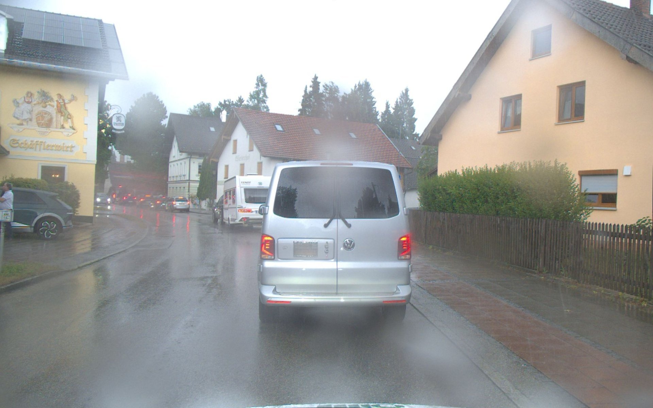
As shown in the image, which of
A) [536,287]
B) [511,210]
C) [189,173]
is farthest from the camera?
[189,173]

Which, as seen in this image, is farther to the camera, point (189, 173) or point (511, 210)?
point (189, 173)

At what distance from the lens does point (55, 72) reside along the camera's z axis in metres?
24.7

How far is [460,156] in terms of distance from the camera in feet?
72.4

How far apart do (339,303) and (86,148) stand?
76.4ft

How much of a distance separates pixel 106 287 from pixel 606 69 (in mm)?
14650

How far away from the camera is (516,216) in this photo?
1203 centimetres

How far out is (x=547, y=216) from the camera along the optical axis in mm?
11090

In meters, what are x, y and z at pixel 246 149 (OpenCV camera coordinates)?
(-7.85, -4.50, 50.73)

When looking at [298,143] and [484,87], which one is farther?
[298,143]

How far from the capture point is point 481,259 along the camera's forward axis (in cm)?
1351

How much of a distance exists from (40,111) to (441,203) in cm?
1908

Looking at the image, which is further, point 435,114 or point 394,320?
point 435,114

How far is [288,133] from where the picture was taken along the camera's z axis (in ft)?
165

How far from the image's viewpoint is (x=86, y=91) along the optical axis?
25.9 meters

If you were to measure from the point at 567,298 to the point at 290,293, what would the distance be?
15.0 feet

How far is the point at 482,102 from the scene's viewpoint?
2096 cm

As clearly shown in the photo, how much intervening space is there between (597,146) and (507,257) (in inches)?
248

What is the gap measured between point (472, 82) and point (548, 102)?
151 inches

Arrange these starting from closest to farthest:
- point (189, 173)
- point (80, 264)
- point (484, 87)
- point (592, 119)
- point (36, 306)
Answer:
point (80, 264) < point (592, 119) < point (484, 87) < point (36, 306) < point (189, 173)

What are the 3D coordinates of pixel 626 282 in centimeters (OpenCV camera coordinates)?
(451, 120, 839)

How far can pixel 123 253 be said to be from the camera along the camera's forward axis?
1679 centimetres

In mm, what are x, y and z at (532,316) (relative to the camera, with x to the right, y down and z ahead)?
(2613, 1433, 7164)
